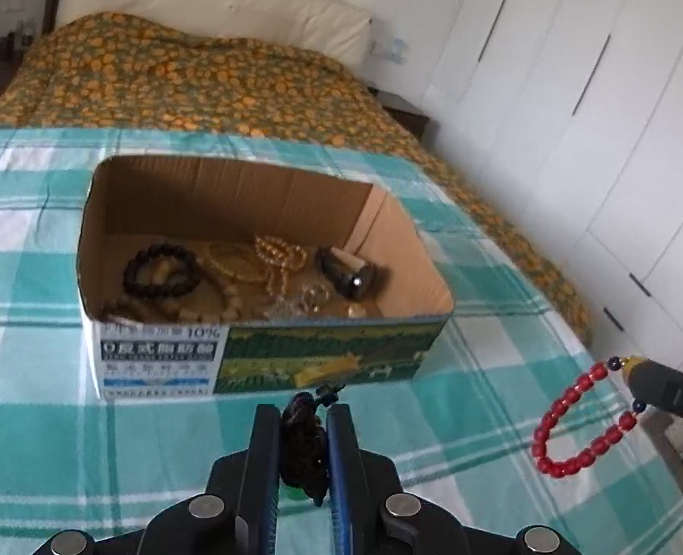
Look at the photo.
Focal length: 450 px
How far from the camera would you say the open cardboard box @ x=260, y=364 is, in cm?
31 centimeters
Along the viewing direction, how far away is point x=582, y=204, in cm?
194 centimeters
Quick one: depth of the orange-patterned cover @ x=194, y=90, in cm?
164 centimeters
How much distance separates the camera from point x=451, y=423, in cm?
38 centimeters
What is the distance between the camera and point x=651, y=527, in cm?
34 centimeters
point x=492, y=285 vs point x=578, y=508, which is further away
point x=492, y=285
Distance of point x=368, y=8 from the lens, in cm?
233 centimeters
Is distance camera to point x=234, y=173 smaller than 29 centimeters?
no
